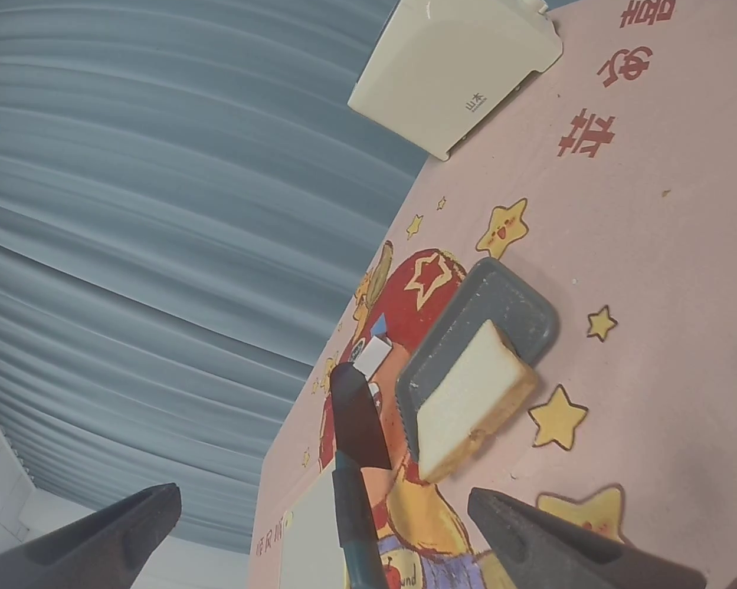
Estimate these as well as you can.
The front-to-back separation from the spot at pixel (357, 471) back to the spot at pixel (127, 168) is 59.1 cm.
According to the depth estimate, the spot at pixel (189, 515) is 198.2 cm from the camera.
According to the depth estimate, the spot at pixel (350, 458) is 23.7 cm from the camera.
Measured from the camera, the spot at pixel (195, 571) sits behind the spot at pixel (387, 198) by 116.3 cm.
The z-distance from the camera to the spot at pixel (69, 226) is 83.9 cm.
